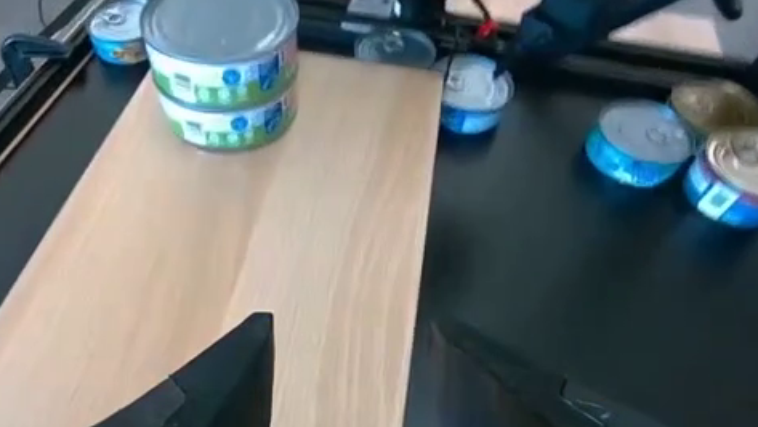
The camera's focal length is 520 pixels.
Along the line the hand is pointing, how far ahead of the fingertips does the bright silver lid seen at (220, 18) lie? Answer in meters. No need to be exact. I'd say 0.20 meters.
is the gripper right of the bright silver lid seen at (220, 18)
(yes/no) yes
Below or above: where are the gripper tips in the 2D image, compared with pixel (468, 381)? In the 2D image, the gripper tips are above pixel (468, 381).
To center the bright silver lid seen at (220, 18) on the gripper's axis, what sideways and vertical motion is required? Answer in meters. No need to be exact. It's 0.06 meters to the left and 0.07 meters up in the gripper's frame.
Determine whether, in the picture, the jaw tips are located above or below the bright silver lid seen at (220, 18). In the picture, the jaw tips are below the bright silver lid seen at (220, 18).
